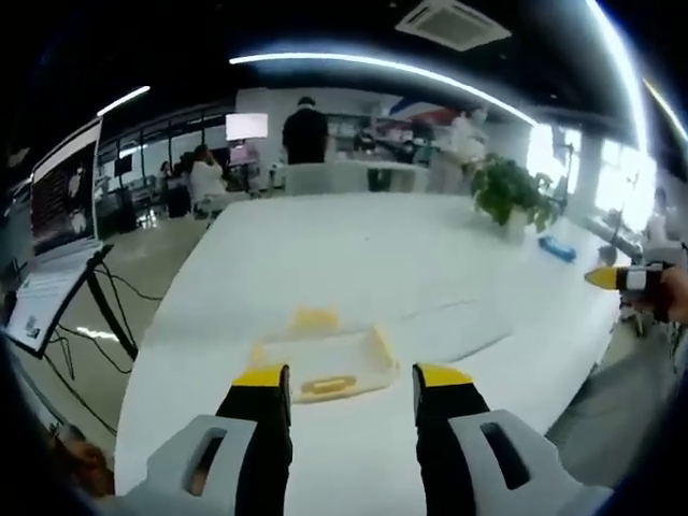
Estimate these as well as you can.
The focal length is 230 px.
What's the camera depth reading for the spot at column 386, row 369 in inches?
10.8in.
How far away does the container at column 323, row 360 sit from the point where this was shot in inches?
11.4in.
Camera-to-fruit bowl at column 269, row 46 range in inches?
I can't see the fruit bowl here.
